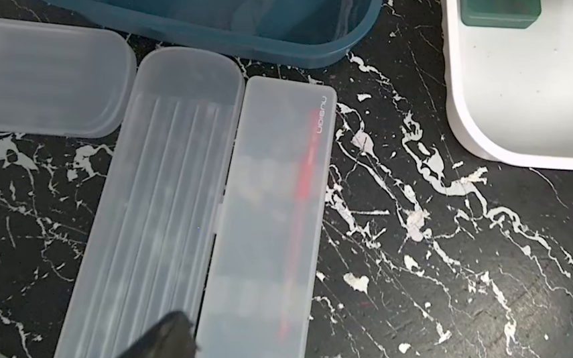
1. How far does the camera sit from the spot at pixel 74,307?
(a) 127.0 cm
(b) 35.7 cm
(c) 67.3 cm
(b)
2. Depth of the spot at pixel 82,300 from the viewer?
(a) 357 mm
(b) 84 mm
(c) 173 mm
(a)
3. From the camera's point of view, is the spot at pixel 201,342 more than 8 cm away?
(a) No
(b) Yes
(b)
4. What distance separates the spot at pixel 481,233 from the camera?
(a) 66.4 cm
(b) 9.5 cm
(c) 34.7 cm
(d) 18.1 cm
(c)
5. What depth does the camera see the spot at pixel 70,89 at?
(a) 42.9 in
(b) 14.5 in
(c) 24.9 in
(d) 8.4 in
(b)
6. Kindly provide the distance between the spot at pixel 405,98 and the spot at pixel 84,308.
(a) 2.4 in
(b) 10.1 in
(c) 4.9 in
(b)
